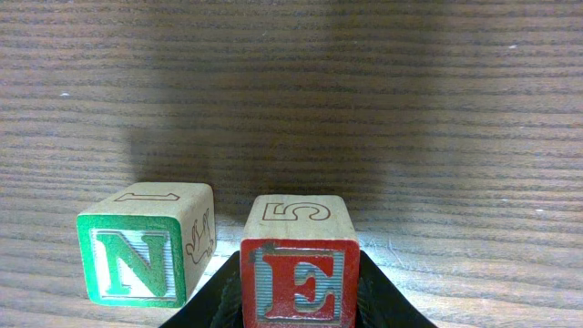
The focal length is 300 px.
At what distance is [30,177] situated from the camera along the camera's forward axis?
0.111m

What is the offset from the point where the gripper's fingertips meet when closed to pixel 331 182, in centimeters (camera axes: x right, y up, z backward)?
(1.4, 2.7, -1.1)

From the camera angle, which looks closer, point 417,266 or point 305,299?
point 305,299

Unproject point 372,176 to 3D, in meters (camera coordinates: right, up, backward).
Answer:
(0.028, -0.004, -0.105)

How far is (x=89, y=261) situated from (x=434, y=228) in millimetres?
113

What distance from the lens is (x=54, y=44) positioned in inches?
3.89

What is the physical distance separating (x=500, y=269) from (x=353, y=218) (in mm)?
60

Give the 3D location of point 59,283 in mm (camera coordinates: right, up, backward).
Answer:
(-97, -49, -121)

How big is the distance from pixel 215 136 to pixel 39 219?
79 mm

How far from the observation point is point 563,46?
9.3 centimetres

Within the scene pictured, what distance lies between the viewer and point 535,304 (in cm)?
11.5

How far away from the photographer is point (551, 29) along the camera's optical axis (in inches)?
3.62

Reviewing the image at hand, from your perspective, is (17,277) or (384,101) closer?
(384,101)

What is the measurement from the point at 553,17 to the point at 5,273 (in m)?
0.221

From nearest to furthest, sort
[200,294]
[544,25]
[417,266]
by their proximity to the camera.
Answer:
[200,294] → [544,25] → [417,266]

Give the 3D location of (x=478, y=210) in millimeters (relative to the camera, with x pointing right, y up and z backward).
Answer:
(67, -17, -107)

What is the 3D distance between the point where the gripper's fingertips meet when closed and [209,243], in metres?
0.031

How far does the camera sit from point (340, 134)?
0.335 ft

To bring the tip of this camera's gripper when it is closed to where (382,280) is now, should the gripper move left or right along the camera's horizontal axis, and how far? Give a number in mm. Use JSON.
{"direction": "right", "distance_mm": 22}

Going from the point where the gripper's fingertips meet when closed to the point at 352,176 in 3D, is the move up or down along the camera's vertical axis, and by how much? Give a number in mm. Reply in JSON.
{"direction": "up", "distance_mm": 29}

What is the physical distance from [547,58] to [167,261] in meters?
0.132

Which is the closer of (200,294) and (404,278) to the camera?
(200,294)

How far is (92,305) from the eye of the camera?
0.403ft

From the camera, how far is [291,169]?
0.106 meters

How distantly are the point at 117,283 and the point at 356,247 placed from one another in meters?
0.068

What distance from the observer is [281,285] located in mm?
76

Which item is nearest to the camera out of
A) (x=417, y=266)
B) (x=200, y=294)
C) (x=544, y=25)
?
(x=200, y=294)
